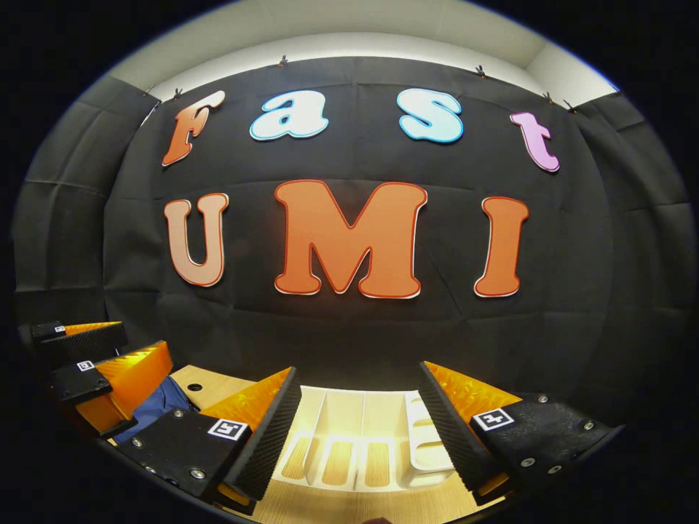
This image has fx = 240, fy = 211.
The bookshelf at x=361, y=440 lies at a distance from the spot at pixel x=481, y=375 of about 39.9 cm.
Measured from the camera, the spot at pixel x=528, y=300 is 46.7 cm away.
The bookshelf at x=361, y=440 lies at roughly 35.3 cm from the camera.
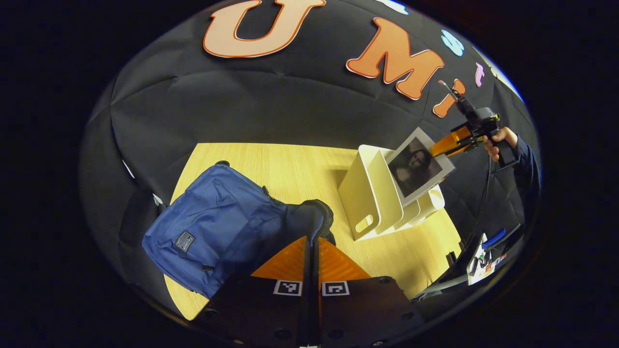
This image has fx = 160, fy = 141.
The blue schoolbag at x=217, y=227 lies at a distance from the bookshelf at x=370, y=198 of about 34.5 cm.
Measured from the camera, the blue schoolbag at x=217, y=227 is 25.3 cm away.
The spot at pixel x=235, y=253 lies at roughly 23.7 cm from the camera.
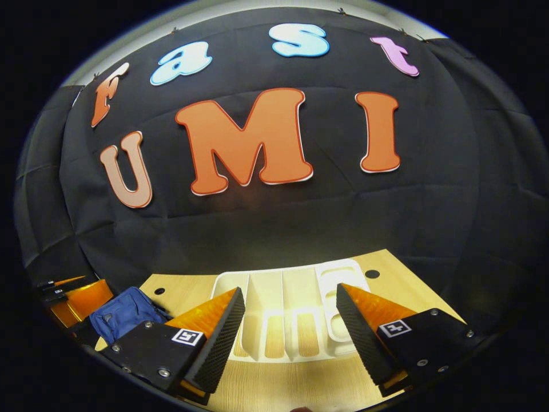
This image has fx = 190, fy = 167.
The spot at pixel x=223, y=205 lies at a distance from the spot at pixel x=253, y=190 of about 10.3 cm.
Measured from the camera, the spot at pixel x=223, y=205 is 51.4 cm away.
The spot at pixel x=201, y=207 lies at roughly 51.9 cm from the camera.
